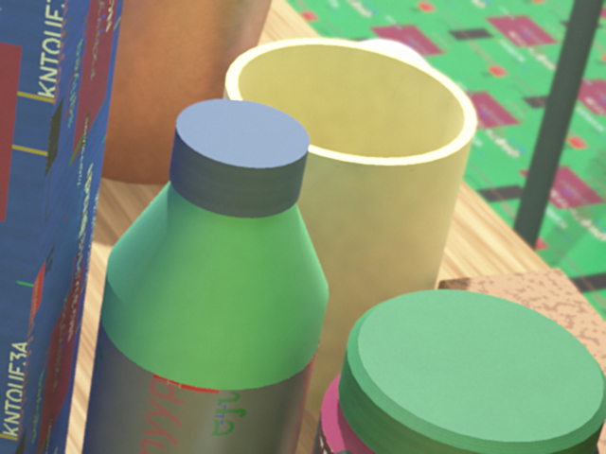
> Which object, the bottle at pixel (212,297) or the surface at (221,75), has more distance to the camera? Reply in plain English.
Comparing how far the bottle at pixel (212,297) and the surface at (221,75) are from the camera, the farther is the surface at (221,75).
> Which is farther out, the surface at (204,60) or the surface at (335,162)? Reply in plain English.
From the camera's viewpoint, the farther of the surface at (204,60) and the surface at (335,162) is the surface at (204,60).
> Can you tell if the surface at (333,26) is more than 5600 mm away from the camera? Return a boolean.
false
> distance from camera to the surface at (246,86)? Reply in plain English.
The surface at (246,86) lies at roughly 543 mm from the camera.
